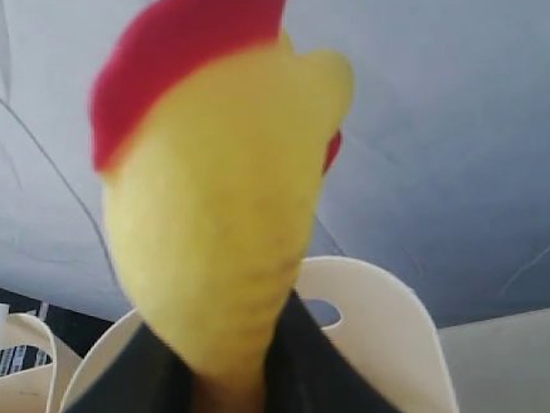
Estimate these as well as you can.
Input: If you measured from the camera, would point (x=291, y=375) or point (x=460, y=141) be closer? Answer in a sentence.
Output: Point (x=291, y=375) is closer to the camera.
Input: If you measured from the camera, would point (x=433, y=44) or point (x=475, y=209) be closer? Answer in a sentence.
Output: Point (x=433, y=44) is closer to the camera.
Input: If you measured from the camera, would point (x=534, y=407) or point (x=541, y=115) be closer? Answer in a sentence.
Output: Point (x=534, y=407) is closer to the camera.
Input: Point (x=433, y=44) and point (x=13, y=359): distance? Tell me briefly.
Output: Roughly 32.3 centimeters.
